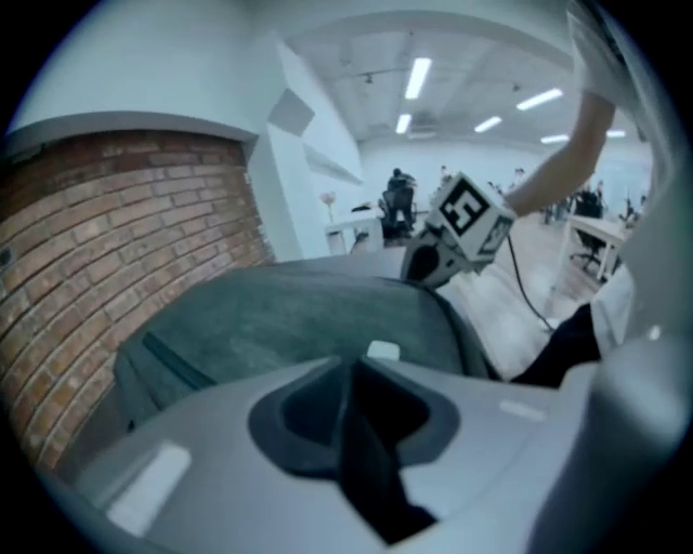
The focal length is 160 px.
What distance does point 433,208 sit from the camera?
186 mm

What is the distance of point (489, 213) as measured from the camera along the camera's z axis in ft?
0.410

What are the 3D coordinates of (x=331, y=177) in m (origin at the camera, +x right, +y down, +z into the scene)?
(-0.214, -1.454, 2.134)

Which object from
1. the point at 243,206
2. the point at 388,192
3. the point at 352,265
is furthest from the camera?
the point at 388,192

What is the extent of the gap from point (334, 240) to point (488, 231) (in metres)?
1.782

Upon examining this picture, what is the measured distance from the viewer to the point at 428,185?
400.5cm

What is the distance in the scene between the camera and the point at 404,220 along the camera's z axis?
2.436 m

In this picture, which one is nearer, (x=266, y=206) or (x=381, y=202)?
(x=266, y=206)

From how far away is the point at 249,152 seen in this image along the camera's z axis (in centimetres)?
66.7

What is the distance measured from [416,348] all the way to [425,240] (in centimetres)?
16.6

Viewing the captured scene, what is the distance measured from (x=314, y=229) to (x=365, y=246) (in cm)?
190.1

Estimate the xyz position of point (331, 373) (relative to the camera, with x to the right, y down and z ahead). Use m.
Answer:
(-0.009, 0.060, 0.092)

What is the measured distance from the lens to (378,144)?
375.4 cm

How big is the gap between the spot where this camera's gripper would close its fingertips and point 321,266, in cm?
47.2

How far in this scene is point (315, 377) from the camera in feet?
0.264

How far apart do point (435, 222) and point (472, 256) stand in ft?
0.219

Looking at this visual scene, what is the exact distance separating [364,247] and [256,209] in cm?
222.4

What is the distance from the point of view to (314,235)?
108.7 centimetres

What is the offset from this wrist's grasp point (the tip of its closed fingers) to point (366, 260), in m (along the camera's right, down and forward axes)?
(0.060, -0.114, 0.441)

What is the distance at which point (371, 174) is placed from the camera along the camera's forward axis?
13.544ft

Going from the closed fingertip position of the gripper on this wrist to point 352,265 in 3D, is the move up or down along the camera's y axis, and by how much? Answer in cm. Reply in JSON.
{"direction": "up", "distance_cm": 9.3}

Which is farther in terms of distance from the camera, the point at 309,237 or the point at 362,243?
the point at 362,243

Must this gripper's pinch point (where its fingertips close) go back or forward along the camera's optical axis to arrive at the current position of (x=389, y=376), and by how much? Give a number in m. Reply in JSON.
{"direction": "back", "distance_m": 0.033}

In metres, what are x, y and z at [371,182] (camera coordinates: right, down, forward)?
(0.722, -2.737, 4.218)

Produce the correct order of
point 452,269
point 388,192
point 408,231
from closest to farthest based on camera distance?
1. point 452,269
2. point 388,192
3. point 408,231

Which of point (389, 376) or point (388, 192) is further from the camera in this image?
point (388, 192)

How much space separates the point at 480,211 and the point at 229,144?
1047mm
